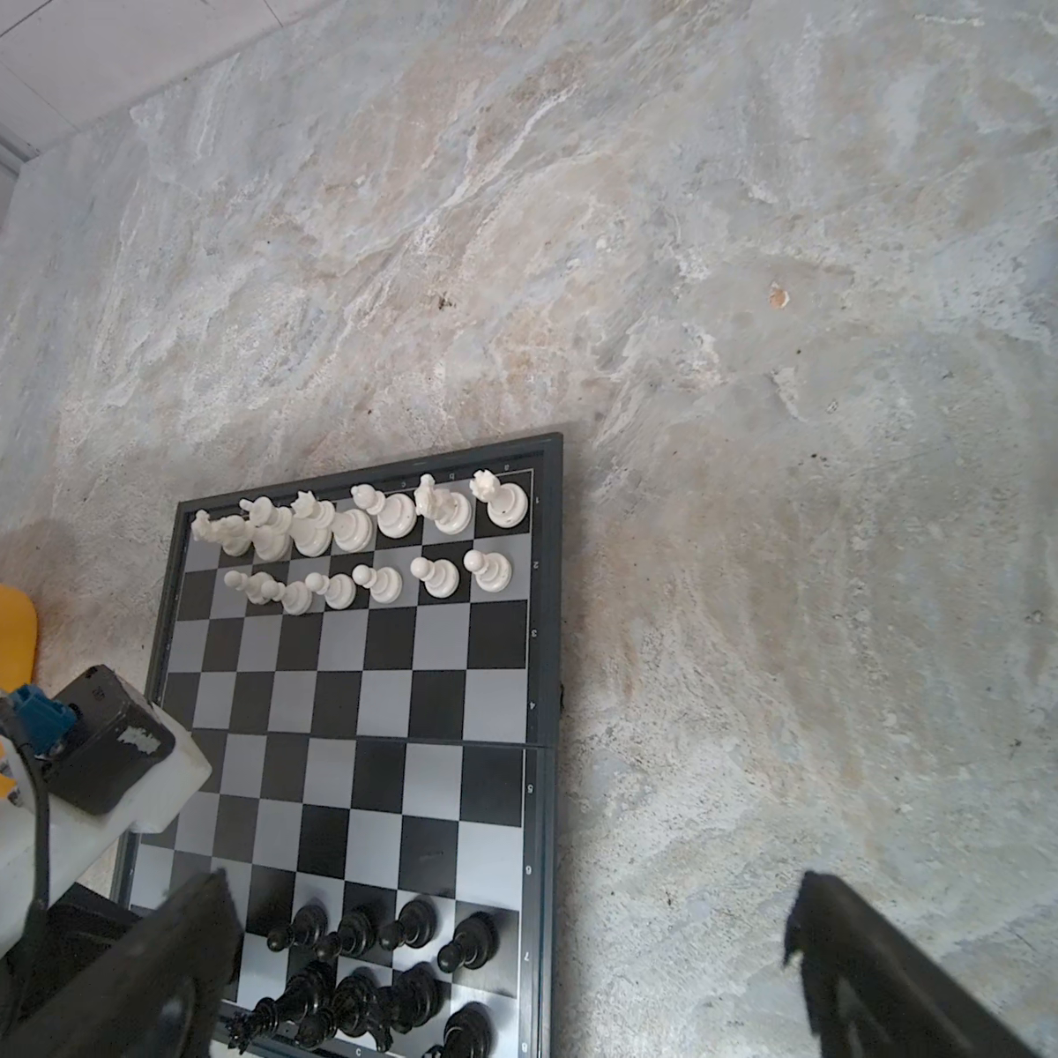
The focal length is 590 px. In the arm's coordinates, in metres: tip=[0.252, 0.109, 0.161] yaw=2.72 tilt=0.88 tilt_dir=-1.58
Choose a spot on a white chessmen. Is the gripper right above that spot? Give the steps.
White chessmen: at (507, 501)
Where the gripper would land: (676, 832)
Gap right in the image: about -0.054 m
Gap up in the image: about 0.124 m
Image right, in the arm's axes = (cos(yaw), sin(yaw)) = (cos(2.72), sin(2.72)) = (-0.912, 0.409)
Image up, in the arm's axes = (-sin(yaw), cos(yaw)) = (-0.409, -0.912)
Move = gap right * image right + gap up * image up = -0.054 * (-0.912, 0.409) + 0.124 * (-0.409, -0.912) = (-0.001, -0.135) m
New position = tip + move = (0.252, 0.109) + (-0.001, -0.135) = (0.251, -0.026) m
Length of the move = sqrt((-0.001)^2 + (-0.135)^2) = 0.135 m
Lined up (within 0.02 m)? 0.135 >= 0.02, so no
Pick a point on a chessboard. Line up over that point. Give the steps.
Chessboard: at (372, 718)
Where the gripper would land: (676, 832)
Gap right in the image: about -0.128 m
Gap up in the image: about 0.043 m
Image right, in the arm's axes = (cos(yaw), sin(yaw)) = (cos(2.72), sin(2.72)) = (-0.912, 0.409)
Image up, in the arm's axes = (-sin(yaw), cos(yaw)) = (-0.409, -0.912)
Move = gap right * image right + gap up * image up = -0.128 * (-0.912, 0.409) + 0.043 * (-0.409, -0.912) = (0.099, -0.092) m
New position = tip + move = (0.252, 0.109) + (0.099, -0.092) = (0.351, 0.017) m
Length of the move = sqrt(0.099^2 + (-0.092)^2) = 0.135 m
Lined up already (within 0.02 m)? 0.135 >= 0.02, so no
